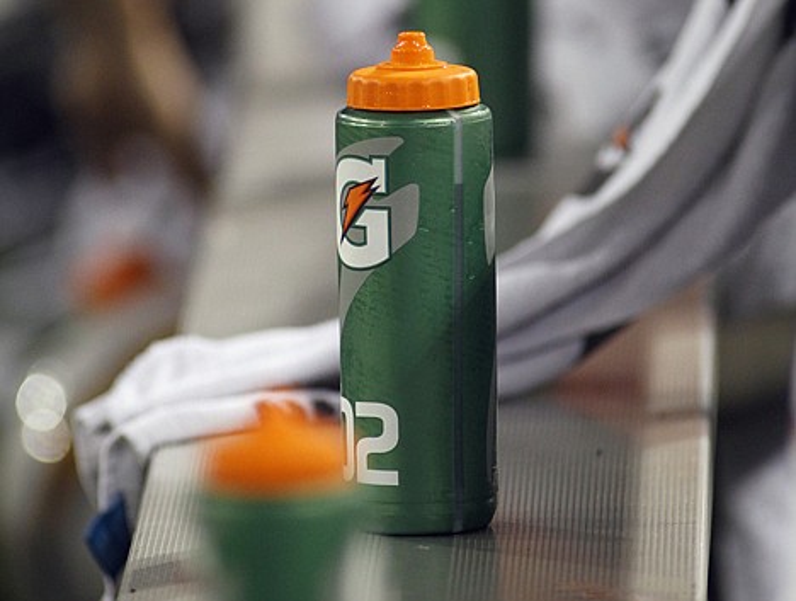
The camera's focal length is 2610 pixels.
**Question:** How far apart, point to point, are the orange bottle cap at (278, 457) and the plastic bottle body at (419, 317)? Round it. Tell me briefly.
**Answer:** Around 0.2 m.

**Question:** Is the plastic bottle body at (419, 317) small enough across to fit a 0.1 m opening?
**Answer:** Yes.

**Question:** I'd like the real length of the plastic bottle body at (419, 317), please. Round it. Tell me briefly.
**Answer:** Probably 0.2 m.

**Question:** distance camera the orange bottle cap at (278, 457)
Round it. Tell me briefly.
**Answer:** Depth: 1.1 m.

